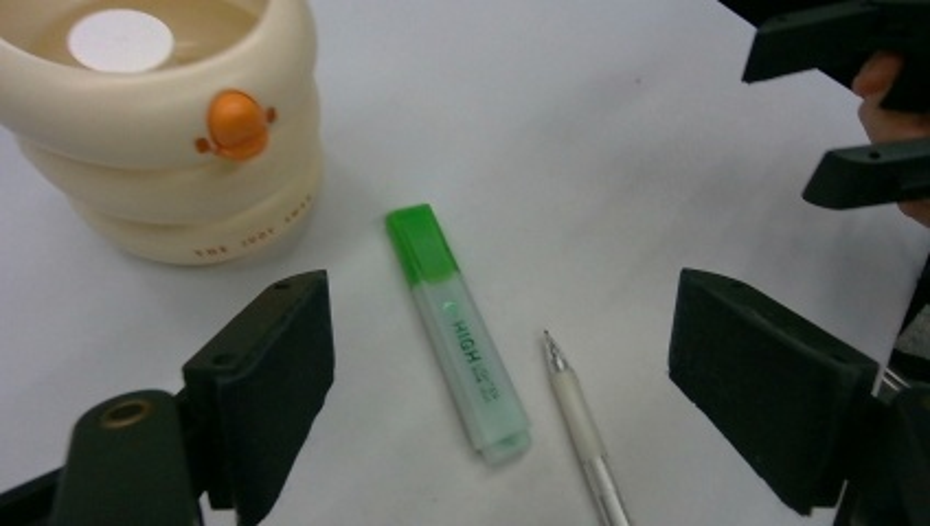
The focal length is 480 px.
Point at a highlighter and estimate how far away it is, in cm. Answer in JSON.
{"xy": [492, 413], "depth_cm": 19.2}
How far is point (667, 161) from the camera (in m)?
0.31
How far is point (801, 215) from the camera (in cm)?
31.0
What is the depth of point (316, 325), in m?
0.09
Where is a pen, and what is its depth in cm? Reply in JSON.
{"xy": [580, 421], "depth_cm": 20.5}
